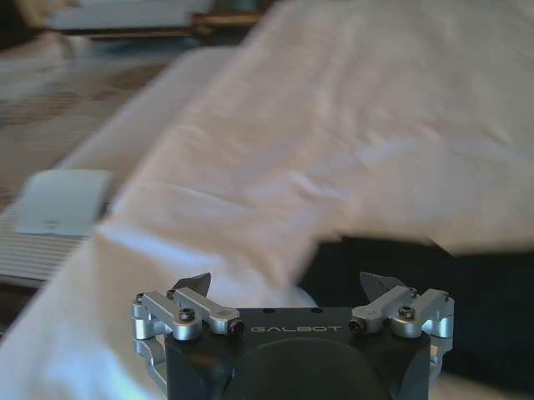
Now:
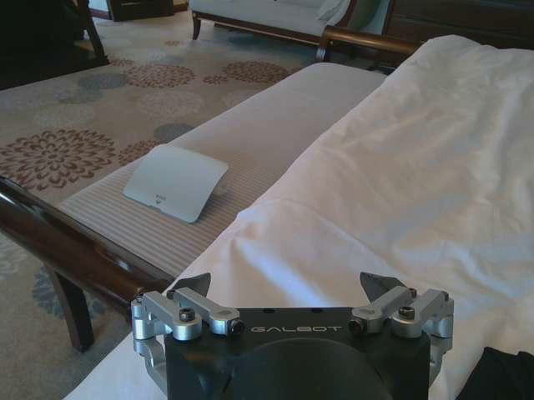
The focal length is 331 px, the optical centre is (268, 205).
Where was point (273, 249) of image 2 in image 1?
[131, 224]
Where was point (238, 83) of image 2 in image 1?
[127, 92]
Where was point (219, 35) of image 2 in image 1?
[94, 49]
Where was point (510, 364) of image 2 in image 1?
[333, 245]
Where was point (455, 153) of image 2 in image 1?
[299, 99]
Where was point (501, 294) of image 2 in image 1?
[332, 198]
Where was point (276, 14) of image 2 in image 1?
[144, 13]
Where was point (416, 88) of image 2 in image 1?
[265, 52]
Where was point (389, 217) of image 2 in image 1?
[237, 168]
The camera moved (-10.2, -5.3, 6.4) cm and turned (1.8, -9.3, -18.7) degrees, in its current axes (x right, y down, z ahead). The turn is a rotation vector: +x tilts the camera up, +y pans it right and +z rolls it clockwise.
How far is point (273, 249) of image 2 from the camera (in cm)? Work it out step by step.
Same point in image 1: (131, 224)
Lens distortion: small
Corrected for the turn = (131, 224) rotated by (-1.8, 9.3, 18.7) degrees = (189, 199)
Parallax in x = 189 - 273 = -84 px
Pixels from centre = 189 - 268 = -79 px
Depth = (focal length * move right - pixels from centre * move ahead) / parallax = (331 * (-10.2) - (-79) * 6.4) / (-84) = (-3376.2 - (-505.6)) / (-84) = -2870.6 / (-84) = 34.2 cm
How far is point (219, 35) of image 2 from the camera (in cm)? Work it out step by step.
Same point in image 1: (94, 49)
Lens distortion: small
Corrected for the turn = (94, 49) rotated by (-1.8, 9.3, 18.7) degrees = (211, 34)
Parallax in x = 211 - 219 = -8 px, too small to triangulate
Estimated depth ≈ 353.1 cm
